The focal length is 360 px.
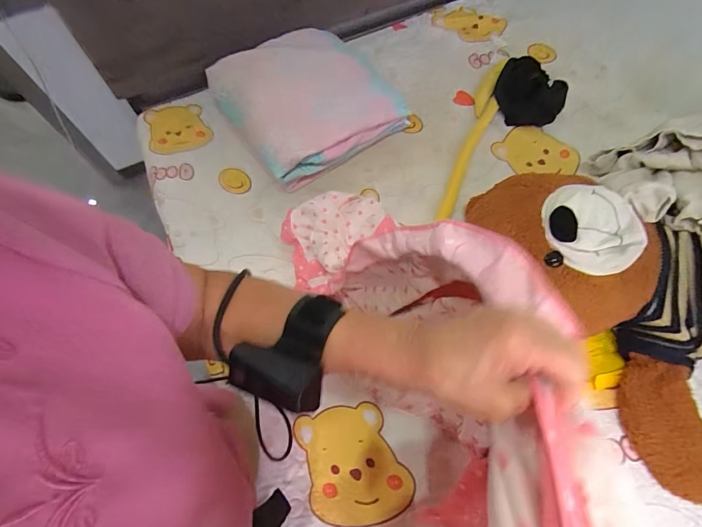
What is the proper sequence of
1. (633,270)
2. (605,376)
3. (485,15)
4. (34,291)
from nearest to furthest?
(34,291) < (633,270) < (605,376) < (485,15)

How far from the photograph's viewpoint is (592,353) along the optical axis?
84.3 centimetres

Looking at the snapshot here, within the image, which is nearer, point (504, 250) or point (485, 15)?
point (504, 250)

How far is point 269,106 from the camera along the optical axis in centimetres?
106.1

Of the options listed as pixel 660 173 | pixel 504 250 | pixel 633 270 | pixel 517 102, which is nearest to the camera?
pixel 504 250

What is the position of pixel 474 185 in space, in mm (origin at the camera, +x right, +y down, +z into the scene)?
(373, -236, 1101)

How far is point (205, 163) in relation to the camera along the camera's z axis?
3.726 feet

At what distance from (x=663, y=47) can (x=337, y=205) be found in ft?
3.875

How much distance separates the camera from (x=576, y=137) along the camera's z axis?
1115 millimetres

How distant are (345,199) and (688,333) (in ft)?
2.601

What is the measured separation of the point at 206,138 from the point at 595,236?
3.631 ft

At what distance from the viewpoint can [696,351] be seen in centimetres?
73.2

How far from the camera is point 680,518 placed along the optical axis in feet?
2.260

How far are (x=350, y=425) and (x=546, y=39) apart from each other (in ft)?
4.508

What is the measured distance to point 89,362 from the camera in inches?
7.13

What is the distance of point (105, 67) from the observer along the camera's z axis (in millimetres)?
1180

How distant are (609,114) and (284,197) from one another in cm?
99.4

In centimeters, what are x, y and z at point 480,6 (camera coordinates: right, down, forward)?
(48.6, -96.0, 136.1)

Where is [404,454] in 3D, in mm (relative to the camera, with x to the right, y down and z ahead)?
(111, 400, 760)

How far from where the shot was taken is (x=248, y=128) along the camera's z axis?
1.111m

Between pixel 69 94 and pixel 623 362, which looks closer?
pixel 623 362

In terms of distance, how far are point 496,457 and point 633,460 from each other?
2.439ft

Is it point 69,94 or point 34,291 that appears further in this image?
point 69,94
